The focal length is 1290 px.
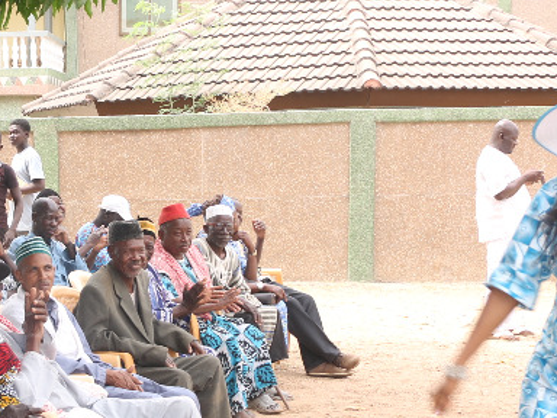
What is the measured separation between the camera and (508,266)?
4101 millimetres

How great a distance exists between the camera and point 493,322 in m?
4.08

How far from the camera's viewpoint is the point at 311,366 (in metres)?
10.5

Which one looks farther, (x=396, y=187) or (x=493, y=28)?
(x=493, y=28)

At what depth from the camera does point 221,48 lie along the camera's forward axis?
19.8 metres

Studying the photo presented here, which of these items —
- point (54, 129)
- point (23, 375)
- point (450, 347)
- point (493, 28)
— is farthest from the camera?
point (493, 28)

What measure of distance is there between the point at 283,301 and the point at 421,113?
22.1 feet

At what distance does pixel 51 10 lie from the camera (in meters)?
5.28

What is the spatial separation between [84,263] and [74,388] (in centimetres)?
484

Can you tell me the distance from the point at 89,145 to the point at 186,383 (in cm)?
982

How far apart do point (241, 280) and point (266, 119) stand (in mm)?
7251

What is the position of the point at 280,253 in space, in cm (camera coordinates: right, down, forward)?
(2, 56, 1629)

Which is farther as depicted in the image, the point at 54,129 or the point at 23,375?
the point at 54,129

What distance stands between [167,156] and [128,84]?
316 cm

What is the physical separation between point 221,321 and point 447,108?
8.79 m

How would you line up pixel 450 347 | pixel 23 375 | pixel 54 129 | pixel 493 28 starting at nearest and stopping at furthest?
pixel 23 375
pixel 450 347
pixel 54 129
pixel 493 28

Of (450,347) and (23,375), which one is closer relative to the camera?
(23,375)

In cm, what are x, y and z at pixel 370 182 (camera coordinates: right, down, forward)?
(111, -32, 1625)

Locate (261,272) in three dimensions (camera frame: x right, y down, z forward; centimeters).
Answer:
(-14, 52, 1062)

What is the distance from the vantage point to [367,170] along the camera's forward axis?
53.2ft

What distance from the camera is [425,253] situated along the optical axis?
53.4 ft

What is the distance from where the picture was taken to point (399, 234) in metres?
16.3

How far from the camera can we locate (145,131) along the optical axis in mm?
16345
